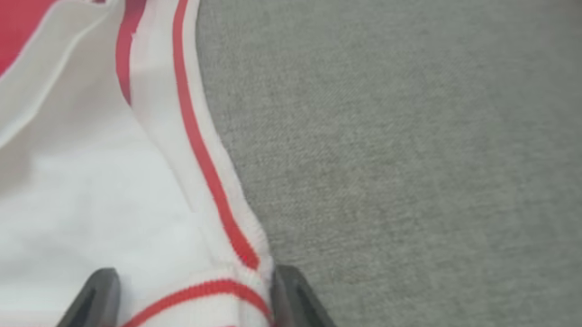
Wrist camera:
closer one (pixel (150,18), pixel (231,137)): pixel (231,137)
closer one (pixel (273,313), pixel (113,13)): pixel (273,313)
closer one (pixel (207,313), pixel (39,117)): pixel (207,313)
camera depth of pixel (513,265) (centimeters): 10.2
